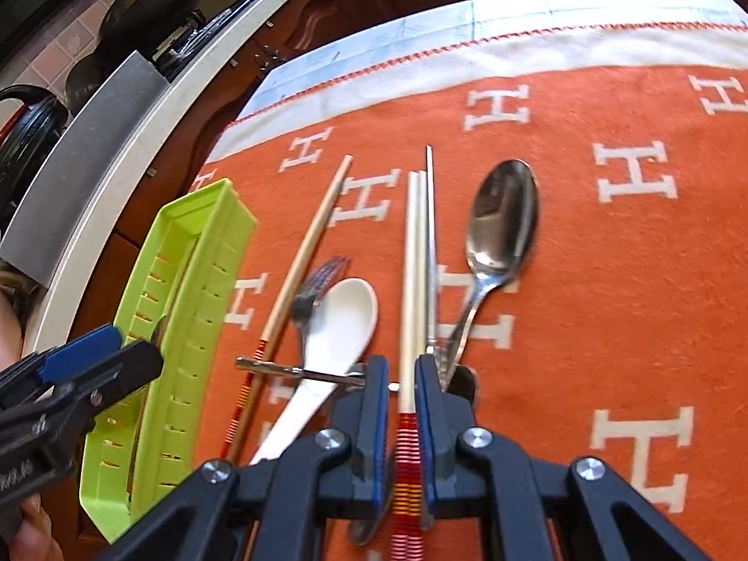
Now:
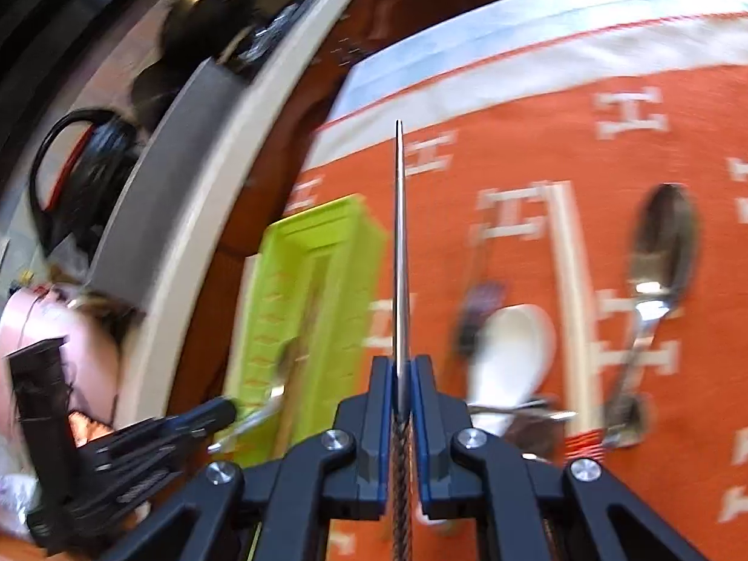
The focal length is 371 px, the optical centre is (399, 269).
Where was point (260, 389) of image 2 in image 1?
hidden
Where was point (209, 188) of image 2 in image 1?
[115, 172]
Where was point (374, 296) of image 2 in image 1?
[238, 276]
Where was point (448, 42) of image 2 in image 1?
[354, 50]
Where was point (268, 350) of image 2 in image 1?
[144, 326]
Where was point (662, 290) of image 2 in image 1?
[494, 263]
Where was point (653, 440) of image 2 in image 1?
[487, 417]
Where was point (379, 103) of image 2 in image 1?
[278, 104]
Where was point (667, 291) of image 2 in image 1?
[501, 265]
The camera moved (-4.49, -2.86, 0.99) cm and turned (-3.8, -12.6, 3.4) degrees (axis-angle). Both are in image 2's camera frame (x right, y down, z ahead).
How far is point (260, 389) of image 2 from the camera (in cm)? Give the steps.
In image 1: hidden, so can't triangulate
Depth ≈ 30.4 cm
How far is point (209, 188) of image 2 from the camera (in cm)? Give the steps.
In image 1: (115, 172)
Lens distortion: too large to triangulate
Depth ≈ 39.0 cm
